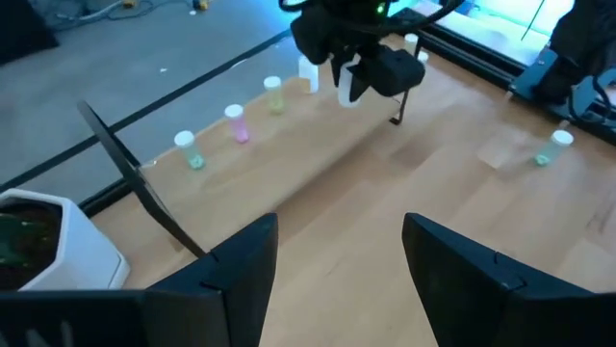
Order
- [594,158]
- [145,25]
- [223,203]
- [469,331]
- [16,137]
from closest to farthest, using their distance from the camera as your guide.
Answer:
[469,331] → [223,203] → [594,158] → [16,137] → [145,25]

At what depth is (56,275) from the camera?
1.013 feet

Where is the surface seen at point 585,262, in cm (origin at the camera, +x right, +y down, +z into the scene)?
(37.9, 11.9, 42.5)

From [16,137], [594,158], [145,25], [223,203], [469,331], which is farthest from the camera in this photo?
[145,25]

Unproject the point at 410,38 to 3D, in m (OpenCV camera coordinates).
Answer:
(0.203, -0.281, 0.631)

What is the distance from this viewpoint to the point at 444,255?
0.076m

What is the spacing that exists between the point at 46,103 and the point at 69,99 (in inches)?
5.27

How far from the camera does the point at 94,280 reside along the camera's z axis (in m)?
0.367

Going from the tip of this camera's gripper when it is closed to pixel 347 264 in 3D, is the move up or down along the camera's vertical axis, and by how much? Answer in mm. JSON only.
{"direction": "down", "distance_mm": 104}

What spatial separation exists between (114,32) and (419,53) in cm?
261.2

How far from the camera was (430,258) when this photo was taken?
0.083 m

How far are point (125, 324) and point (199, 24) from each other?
2769 millimetres

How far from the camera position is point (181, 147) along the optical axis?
434mm

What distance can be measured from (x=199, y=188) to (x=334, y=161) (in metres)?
0.208

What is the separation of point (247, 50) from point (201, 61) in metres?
0.324

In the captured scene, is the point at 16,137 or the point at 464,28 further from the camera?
the point at 16,137

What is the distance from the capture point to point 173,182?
0.468m

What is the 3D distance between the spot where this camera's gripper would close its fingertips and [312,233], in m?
0.359

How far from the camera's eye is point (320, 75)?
0.594 m

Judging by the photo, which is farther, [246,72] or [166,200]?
[246,72]

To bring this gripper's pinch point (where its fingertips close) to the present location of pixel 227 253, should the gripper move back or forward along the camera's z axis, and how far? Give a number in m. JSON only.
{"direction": "back", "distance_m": 0.036}

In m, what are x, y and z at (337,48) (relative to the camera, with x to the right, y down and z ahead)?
(0.030, -0.142, 0.346)

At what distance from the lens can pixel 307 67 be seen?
0.524 m

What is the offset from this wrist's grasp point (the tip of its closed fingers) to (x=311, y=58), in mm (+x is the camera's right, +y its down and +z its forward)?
(-10, -149, 232)

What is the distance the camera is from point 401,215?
18.69 inches

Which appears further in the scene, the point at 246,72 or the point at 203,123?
the point at 246,72

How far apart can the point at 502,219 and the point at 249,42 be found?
2163mm
